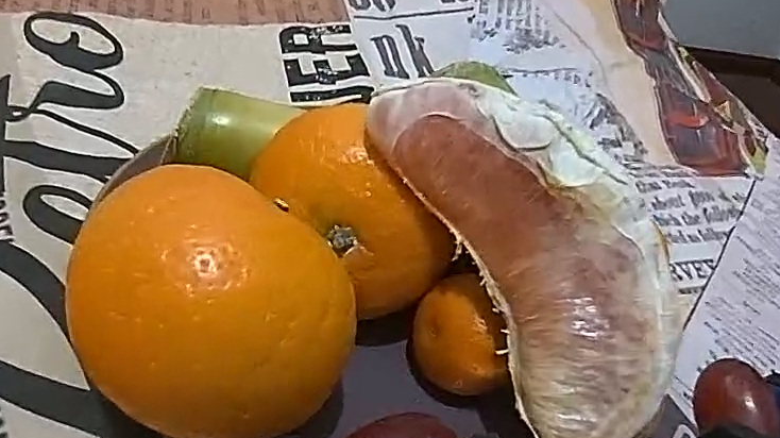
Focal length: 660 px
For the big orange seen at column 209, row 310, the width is 63mm.
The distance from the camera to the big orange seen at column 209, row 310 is 120mm.
